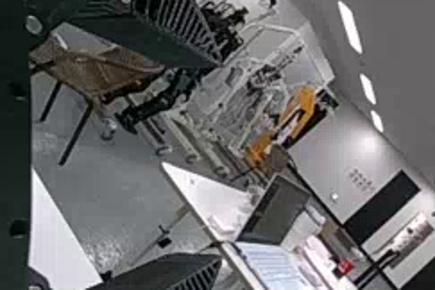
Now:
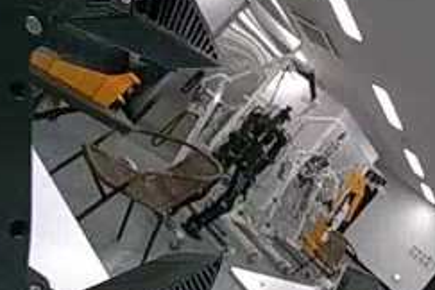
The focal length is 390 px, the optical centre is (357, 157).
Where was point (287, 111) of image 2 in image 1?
[242, 13]
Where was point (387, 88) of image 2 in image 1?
[353, 8]
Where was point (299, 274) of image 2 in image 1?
[239, 182]
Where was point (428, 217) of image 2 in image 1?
[374, 144]
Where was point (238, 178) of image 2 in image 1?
[182, 76]
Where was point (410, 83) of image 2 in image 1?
[377, 6]
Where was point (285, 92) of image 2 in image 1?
out of view
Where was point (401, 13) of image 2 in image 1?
out of view
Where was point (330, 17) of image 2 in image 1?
out of view
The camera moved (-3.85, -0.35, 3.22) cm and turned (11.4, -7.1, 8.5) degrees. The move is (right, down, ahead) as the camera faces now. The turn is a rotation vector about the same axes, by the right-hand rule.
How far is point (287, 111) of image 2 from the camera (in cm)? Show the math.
Same point in image 1: (242, 13)
Lens distortion: small
Corrected for the turn = (242, 13) rotated by (-11.4, 7.1, -8.5) degrees = (284, 112)
Disparity in x = 284 - 287 = -3 px, too small to triangulate
Depth ≈ 338.5 cm
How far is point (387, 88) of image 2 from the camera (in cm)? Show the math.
Same point in image 1: (353, 8)
Lens distortion: small
Corrected for the turn = (353, 8) rotated by (-11.4, 7.1, -8.5) degrees = (385, 90)
Disparity in x = 385 - 387 = -2 px, too small to triangulate
Depth ≈ 543.4 cm
